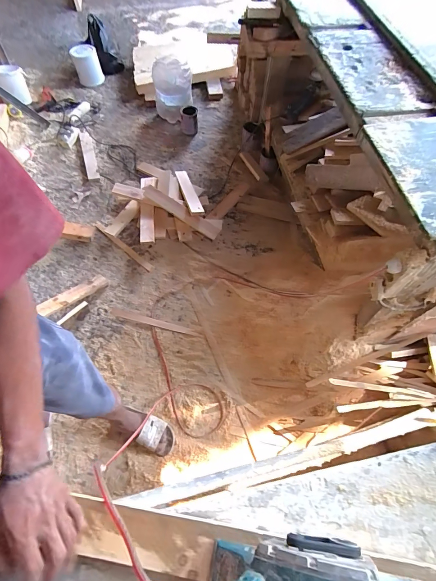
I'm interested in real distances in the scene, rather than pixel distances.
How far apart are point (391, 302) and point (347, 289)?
0.22 m

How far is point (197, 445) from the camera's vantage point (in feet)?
3.76

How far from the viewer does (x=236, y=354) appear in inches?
51.06

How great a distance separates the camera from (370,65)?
1053 millimetres

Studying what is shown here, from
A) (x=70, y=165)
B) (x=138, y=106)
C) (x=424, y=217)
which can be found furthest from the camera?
(x=138, y=106)

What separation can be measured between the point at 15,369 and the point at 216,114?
2.20 meters

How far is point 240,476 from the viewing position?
1.942 ft

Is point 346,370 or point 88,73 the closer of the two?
point 346,370

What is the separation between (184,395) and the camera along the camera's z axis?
123.4 cm

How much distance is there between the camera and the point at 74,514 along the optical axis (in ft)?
1.36

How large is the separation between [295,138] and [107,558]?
1.66 meters

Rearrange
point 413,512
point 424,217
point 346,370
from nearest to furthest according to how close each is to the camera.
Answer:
1. point 413,512
2. point 424,217
3. point 346,370

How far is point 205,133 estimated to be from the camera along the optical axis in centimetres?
206.1

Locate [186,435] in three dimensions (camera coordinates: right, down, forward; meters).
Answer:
(-0.119, 0.549, 1.167)

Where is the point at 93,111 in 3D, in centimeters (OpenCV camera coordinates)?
(-85.8, -123.7, 213.0)

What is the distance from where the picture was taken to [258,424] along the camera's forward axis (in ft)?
3.87

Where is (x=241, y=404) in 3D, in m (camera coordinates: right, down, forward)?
(0.093, 0.451, 1.218)

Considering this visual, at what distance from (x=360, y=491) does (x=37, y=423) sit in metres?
0.49

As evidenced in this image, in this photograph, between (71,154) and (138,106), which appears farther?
(138,106)

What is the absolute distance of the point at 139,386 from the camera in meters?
1.26

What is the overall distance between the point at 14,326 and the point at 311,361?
39.34 inches

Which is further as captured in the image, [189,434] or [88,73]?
[88,73]

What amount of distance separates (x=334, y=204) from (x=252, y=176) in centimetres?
63.0
